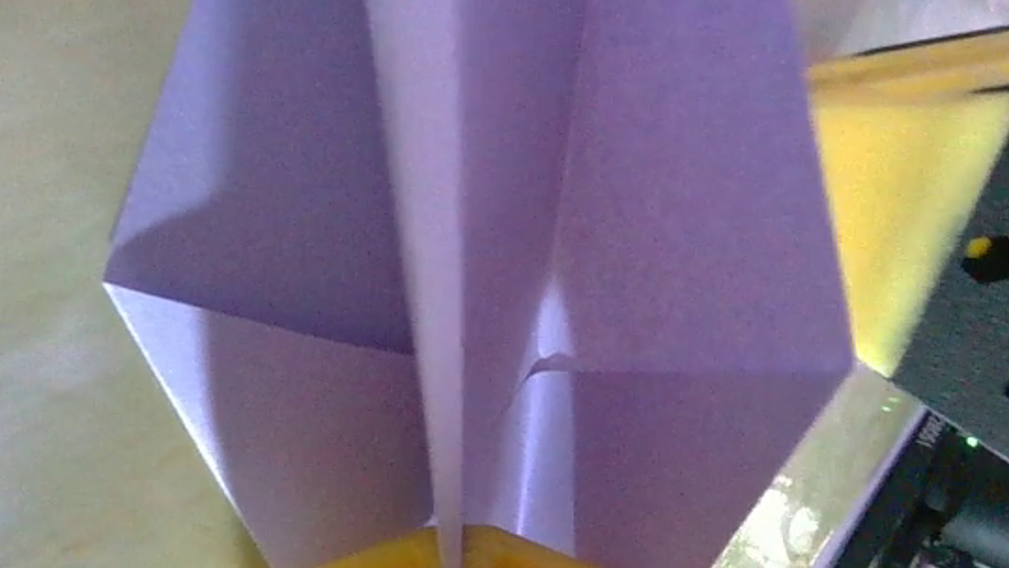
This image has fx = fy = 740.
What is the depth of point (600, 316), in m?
0.08
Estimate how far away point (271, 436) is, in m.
0.07
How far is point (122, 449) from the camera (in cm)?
6.3
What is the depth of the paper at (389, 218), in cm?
6.6
